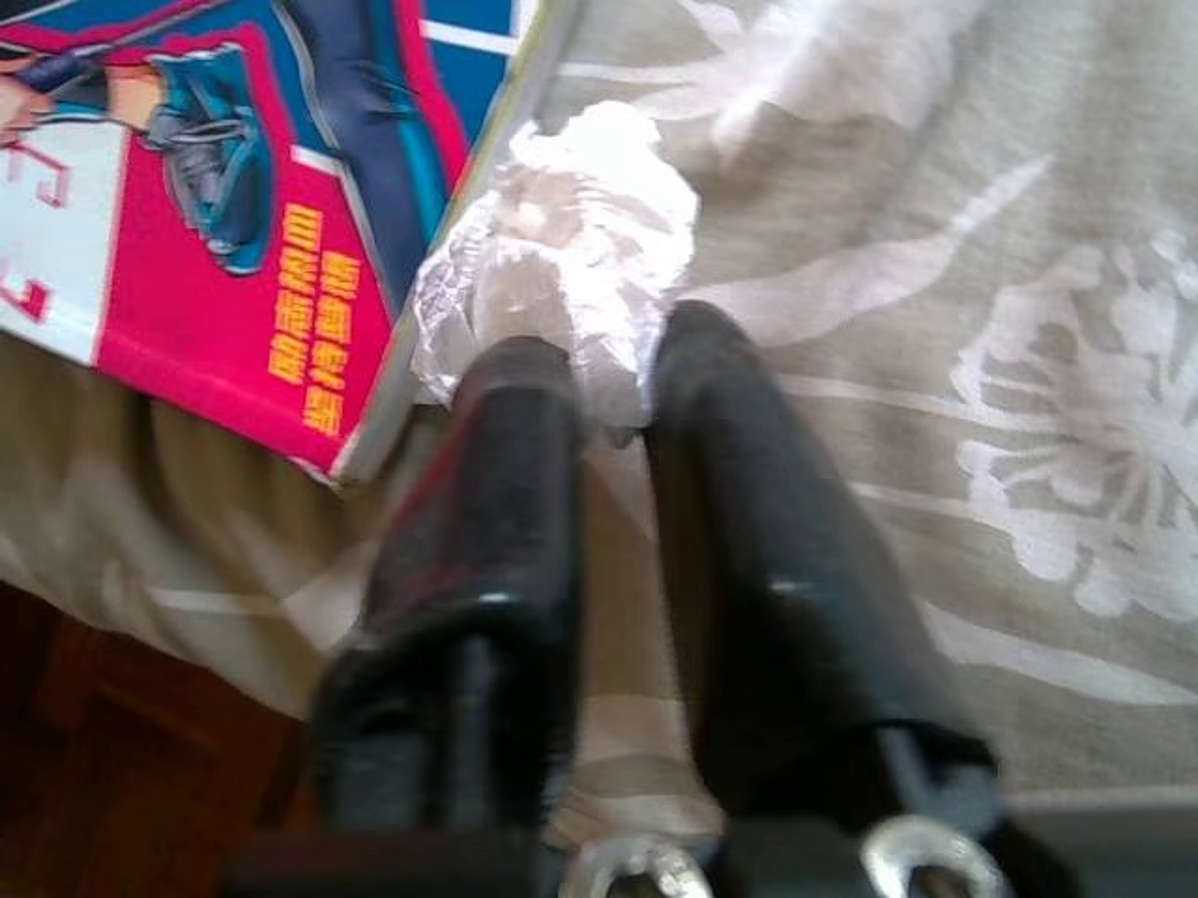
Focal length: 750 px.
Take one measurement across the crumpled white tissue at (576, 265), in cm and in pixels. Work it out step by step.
Actual size ~ 3.7 cm
Endpoints: (449, 230), (676, 293)
Size in pixels = sqrt((676 - 449)**2 + (293 - 230)**2) = 236 px
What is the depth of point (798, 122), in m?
0.109
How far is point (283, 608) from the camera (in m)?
0.153
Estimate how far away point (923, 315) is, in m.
0.108
